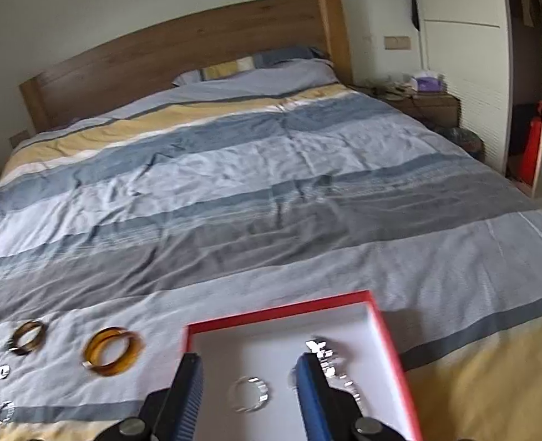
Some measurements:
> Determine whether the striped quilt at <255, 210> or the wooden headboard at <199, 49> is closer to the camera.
the striped quilt
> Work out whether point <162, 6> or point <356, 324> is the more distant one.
point <162, 6>
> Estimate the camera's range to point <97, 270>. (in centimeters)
54.3 centimetres
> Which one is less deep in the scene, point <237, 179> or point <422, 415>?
point <422, 415>
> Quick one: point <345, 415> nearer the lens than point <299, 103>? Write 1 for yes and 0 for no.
1
